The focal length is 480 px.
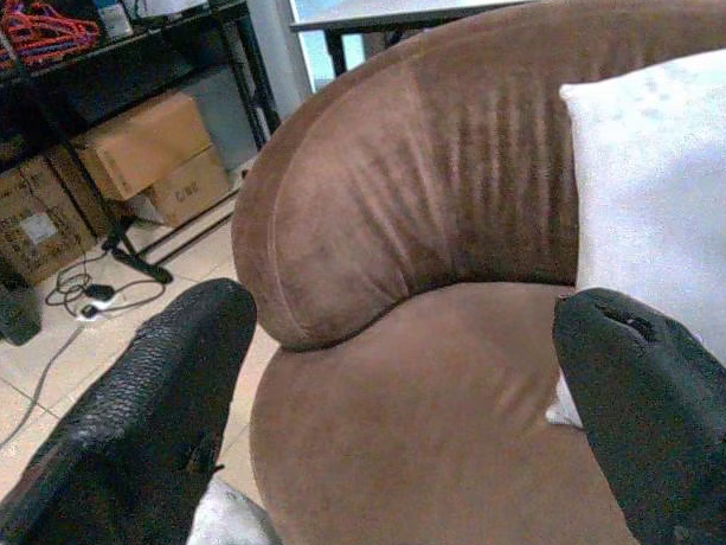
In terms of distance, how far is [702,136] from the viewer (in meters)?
0.46

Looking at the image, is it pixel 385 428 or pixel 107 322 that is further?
pixel 107 322

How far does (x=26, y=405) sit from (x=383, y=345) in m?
1.12

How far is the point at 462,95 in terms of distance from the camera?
672 millimetres

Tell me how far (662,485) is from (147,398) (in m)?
0.07

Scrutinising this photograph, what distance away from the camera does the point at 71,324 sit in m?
1.51

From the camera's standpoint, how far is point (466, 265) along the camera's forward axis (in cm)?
75.9

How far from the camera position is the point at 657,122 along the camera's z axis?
48.9cm

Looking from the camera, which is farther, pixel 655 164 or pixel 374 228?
pixel 374 228

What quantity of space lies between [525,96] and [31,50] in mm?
1340

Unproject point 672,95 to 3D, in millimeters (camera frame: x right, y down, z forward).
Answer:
(316, -181, 489)

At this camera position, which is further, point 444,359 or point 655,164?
point 444,359

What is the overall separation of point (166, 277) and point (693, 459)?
1679 mm

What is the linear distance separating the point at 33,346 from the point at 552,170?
153.9 cm

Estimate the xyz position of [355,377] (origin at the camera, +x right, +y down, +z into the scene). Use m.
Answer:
(-0.009, 0.140, 0.643)

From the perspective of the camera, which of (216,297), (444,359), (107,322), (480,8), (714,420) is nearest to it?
(714,420)

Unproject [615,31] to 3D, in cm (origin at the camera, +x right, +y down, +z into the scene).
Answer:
(31.8, -30.4, 60.3)

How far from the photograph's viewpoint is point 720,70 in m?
0.47

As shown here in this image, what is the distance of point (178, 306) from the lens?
0.274ft

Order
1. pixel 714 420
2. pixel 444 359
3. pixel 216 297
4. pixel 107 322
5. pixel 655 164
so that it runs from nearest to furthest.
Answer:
1. pixel 714 420
2. pixel 216 297
3. pixel 655 164
4. pixel 444 359
5. pixel 107 322

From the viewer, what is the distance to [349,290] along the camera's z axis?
690mm

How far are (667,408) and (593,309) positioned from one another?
0.03 metres

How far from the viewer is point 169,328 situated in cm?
7.5
